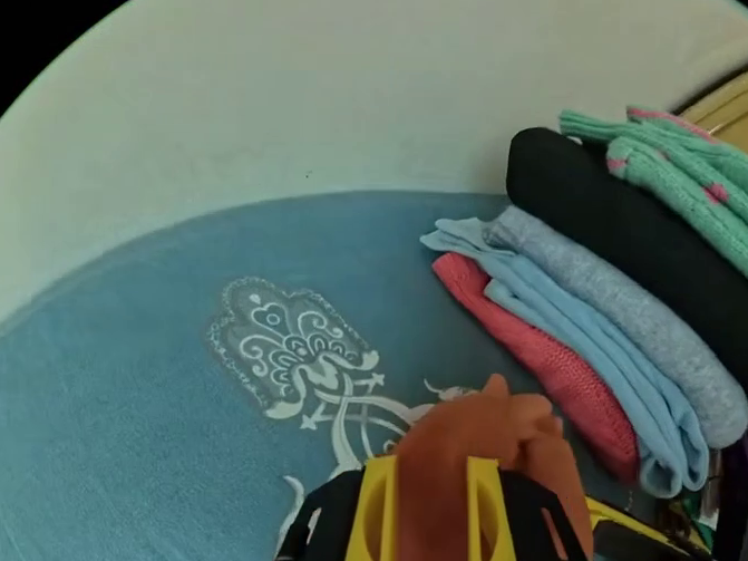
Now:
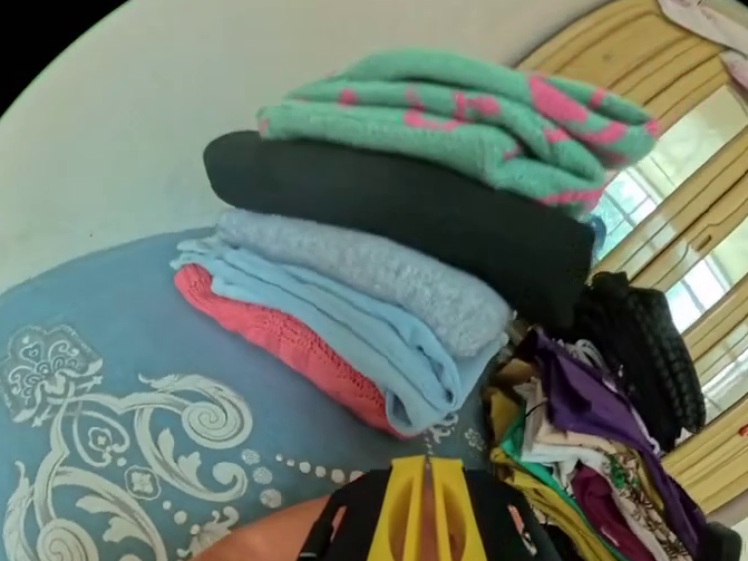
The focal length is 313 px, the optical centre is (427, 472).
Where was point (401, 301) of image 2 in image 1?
[686, 389]
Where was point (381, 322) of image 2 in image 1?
[662, 398]
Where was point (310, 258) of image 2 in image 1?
[617, 312]
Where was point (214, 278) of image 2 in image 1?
[493, 282]
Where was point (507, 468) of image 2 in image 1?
[681, 522]
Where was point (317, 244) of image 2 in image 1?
[628, 303]
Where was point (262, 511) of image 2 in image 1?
hidden
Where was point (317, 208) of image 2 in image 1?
[641, 269]
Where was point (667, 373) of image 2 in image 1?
out of view
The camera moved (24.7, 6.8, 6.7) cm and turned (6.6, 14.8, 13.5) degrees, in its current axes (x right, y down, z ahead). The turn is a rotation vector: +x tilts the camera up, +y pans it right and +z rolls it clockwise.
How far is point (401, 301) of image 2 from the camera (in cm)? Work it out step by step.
In image 1: (686, 389)
Lens distortion: too large to triangulate
Depth: about 34.0 cm
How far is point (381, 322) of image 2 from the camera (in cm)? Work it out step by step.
In image 1: (662, 398)
Lens distortion: too large to triangulate
Depth: about 35.6 cm
